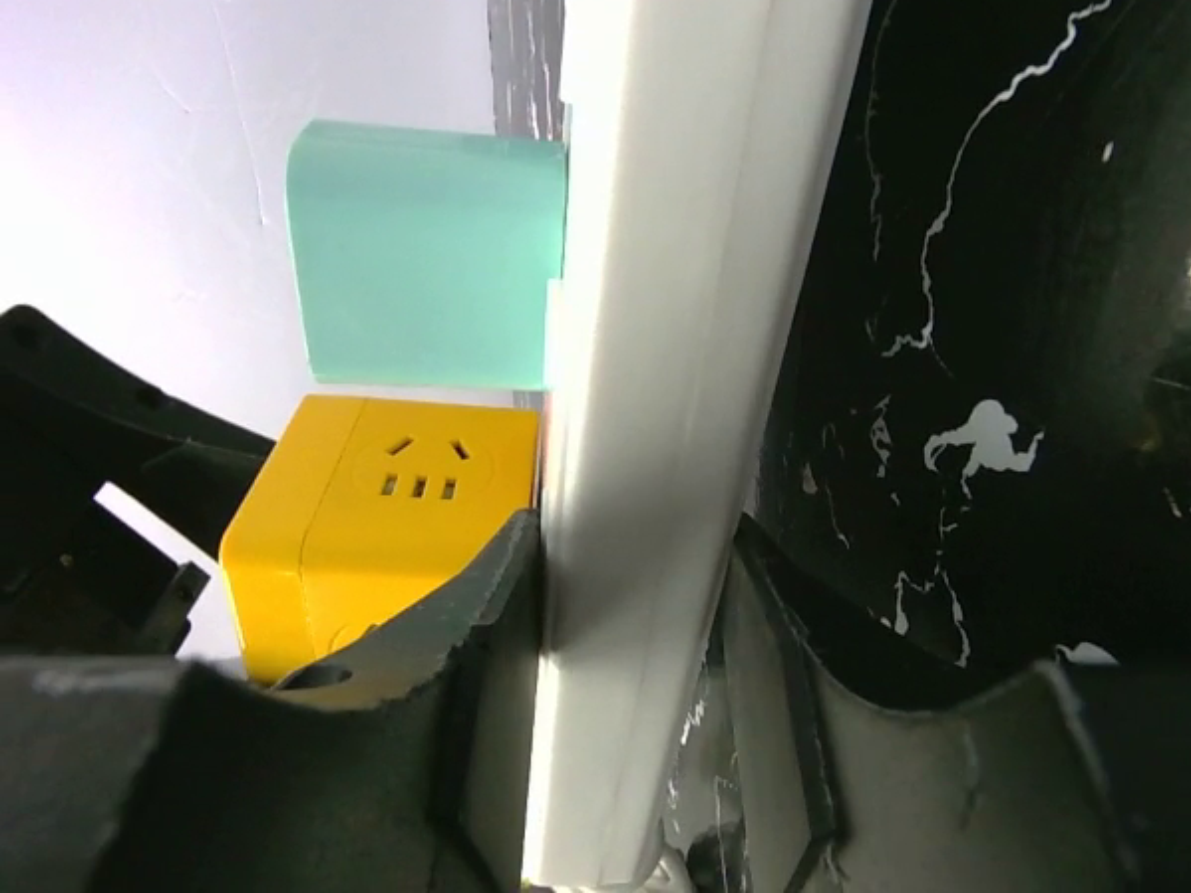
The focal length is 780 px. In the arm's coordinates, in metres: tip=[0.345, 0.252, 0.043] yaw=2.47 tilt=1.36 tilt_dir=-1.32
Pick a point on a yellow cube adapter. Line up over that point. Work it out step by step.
Yellow cube adapter: pixel (378, 496)
Where the gripper would land: (805, 507)
Gap right in the image ~ -0.029 m
Gap up in the image ~ 0.001 m
Image right, in the arm's axes = (cos(yaw), sin(yaw)) = (cos(2.47), sin(2.47)) = (-0.783, 0.622)
Image up, in the arm's axes = (-sin(yaw), cos(yaw)) = (-0.622, -0.783)
Move = gap right * image right + gap up * image up = -0.029 * (-0.783, 0.622) + 0.001 * (-0.622, -0.783) = (0.022, -0.019) m
New position = tip + move = (0.345, 0.252) + (0.022, -0.019) = (0.367, 0.233) m
Distance to move = sqrt(0.022**2 + (-0.019)**2) = 0.029 m
Already lined up (within 0.02 m)? 0.029 >= 0.02, so no
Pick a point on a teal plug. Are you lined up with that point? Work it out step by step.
Teal plug: pixel (426, 231)
Where the gripper would land: (805, 507)
Gap right in the image ~ 0.006 m, ignoring height (the point only appears left of the landing spot because of the viewpoint)
Gap up in the image ~ 0.055 m
Image right, in the arm's axes = (cos(yaw), sin(yaw)) = (cos(2.47), sin(2.47)) = (-0.783, 0.622)
Image up, in the arm's axes = (-sin(yaw), cos(yaw)) = (-0.622, -0.783)
Move = gap right * image right + gap up * image up = 0.006 * (-0.783, 0.622) + 0.055 * (-0.622, -0.783) = (-0.039, -0.039) m
New position = tip + move = (0.345, 0.252) + (-0.039, -0.039) = (0.306, 0.213) m
Distance to move = sqrt((-0.039)**2 + (-0.039)**2) = 0.055 m
Lined up (within 0.02 m)? 0.055 >= 0.02, so no
